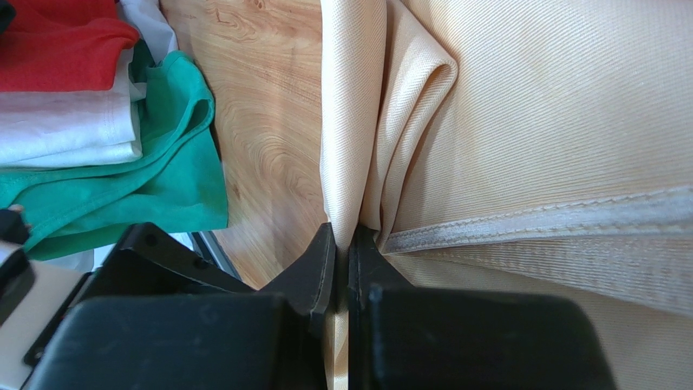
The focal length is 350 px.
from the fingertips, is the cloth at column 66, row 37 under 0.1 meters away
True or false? false
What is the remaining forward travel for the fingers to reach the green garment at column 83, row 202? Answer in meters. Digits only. 0.097
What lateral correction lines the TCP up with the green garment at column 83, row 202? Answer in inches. left: 8.6
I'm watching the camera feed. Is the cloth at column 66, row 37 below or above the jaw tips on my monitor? above
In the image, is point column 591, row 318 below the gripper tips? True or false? true
